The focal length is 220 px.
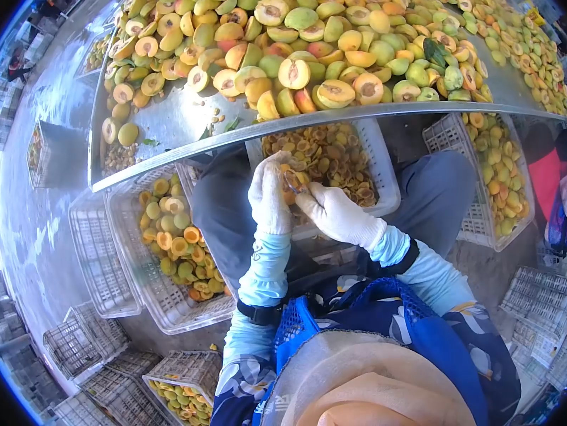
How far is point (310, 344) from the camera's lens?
210 mm

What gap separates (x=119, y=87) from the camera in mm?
350

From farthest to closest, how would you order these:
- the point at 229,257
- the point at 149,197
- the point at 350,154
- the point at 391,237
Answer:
1. the point at 149,197
2. the point at 350,154
3. the point at 229,257
4. the point at 391,237

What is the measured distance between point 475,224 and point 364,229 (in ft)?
2.081

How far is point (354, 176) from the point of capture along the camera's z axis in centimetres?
61.3

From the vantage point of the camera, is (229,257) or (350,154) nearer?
(229,257)

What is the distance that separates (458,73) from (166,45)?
2.055 ft

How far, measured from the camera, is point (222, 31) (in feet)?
0.994

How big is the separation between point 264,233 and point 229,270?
0.502 feet

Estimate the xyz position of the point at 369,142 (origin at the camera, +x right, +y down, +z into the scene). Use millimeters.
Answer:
(239, -196, 555)

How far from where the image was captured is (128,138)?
41.5 cm

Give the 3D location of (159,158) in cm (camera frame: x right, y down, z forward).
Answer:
(-24.7, -10.5, 37.4)

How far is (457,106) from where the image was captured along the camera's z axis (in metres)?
0.309

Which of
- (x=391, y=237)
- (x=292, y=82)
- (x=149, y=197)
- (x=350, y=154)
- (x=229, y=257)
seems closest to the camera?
(x=391, y=237)

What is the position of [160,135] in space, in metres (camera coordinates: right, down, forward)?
(-0.285, -0.173, 0.420)

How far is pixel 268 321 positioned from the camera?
33.9 centimetres

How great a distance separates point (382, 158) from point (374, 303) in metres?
0.367

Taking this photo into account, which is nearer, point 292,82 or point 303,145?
point 292,82

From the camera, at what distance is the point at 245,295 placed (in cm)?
33.8

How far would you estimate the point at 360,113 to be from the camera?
0.340m

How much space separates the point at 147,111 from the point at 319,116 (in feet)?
1.377

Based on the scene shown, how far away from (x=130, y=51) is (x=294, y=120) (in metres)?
0.458

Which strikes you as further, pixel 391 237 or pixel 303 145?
pixel 303 145
